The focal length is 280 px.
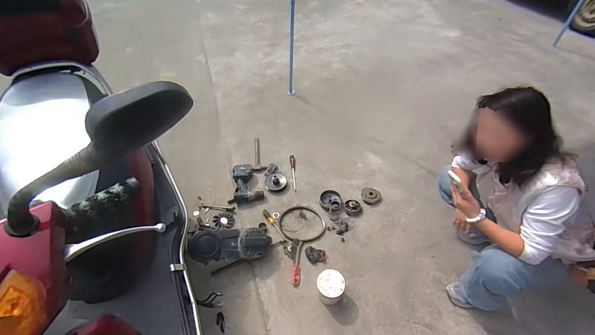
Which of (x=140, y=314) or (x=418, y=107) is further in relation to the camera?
(x=418, y=107)

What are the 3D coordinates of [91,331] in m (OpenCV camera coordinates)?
(-0.345, 0.274, 0.467)

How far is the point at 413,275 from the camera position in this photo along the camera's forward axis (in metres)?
1.277

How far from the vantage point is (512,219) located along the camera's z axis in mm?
920

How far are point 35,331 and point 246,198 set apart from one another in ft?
3.833

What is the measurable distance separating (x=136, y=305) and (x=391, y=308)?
976 mm

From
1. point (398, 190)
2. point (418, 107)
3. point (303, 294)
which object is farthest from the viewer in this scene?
point (418, 107)

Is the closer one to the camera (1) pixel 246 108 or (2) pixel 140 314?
(2) pixel 140 314

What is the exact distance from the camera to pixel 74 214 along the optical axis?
43.1cm

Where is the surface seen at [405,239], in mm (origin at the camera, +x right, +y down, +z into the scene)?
(536, 358, 1388)

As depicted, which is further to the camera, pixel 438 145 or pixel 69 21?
pixel 438 145

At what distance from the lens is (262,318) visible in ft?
3.808

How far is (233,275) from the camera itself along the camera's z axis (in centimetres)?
127.4

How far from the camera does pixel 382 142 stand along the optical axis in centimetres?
178.0

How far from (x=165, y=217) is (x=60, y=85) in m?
0.606

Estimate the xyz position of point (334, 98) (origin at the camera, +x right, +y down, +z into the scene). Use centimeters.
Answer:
(27.9, -52.5, 210.4)

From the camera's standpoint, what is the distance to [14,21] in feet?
2.908

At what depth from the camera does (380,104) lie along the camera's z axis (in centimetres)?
207.8

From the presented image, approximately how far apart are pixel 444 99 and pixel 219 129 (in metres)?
1.560

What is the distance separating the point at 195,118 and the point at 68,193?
1.259 metres

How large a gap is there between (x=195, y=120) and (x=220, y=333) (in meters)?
1.358

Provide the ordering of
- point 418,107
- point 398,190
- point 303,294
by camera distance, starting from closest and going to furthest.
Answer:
point 303,294, point 398,190, point 418,107

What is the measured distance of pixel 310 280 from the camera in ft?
4.147
